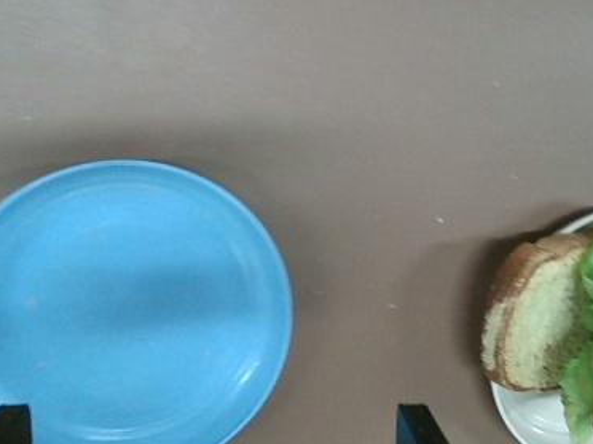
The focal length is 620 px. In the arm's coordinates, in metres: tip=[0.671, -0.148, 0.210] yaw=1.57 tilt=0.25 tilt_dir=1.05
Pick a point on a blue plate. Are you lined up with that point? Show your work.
Blue plate: pixel (117, 299)
Spot straight below the gripper: (161, 219)
Gap right in the picture ≈ -0.028 m
Gap up in the picture ≈ -0.048 m
Picture right, in the arm's axes = (cos(yaw), sin(yaw)) = (cos(1.57), sin(1.57)) = (0.001, 1.000)
Picture up, in the arm's axes = (-sin(yaw), cos(yaw)) = (-1.000, 0.001)
Move = gap right × picture right + gap up × picture up = -0.028 × (0.001, 1.000) + (-0.048) × (-1.000, 0.001) = (0.048, -0.028) m
Target = tip + move = (0.671, -0.148) + (0.048, -0.028) = (0.719, -0.176) m
Length of the move = √(0.048² + (-0.028)²) = 0.056 m
Lined up (within 0.02 m)? 0.056 ≥ 0.02, so no
